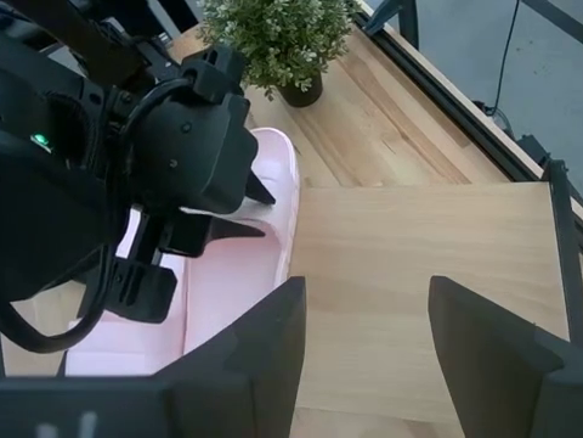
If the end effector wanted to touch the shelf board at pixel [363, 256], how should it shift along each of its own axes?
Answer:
1.4 cm right, 9.6 cm down and 22.4 cm forward.
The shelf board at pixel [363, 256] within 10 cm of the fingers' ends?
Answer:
No.
